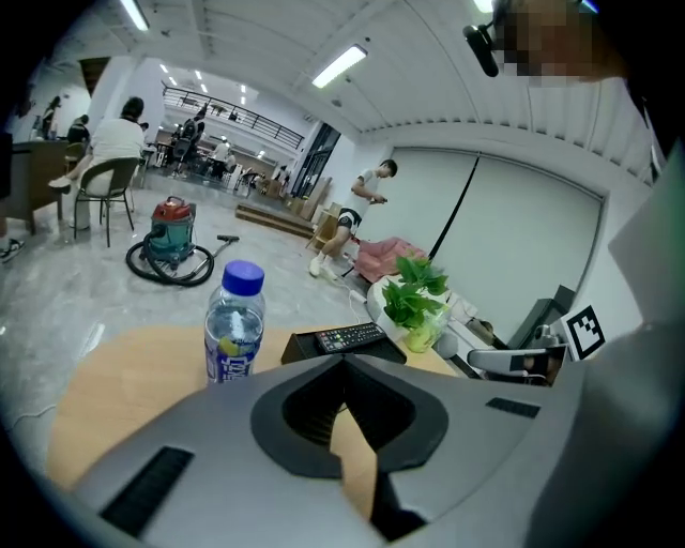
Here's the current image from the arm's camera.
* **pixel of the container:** (305,347)
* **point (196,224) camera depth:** 5 feet
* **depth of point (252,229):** 8 feet
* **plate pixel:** Not in this picture
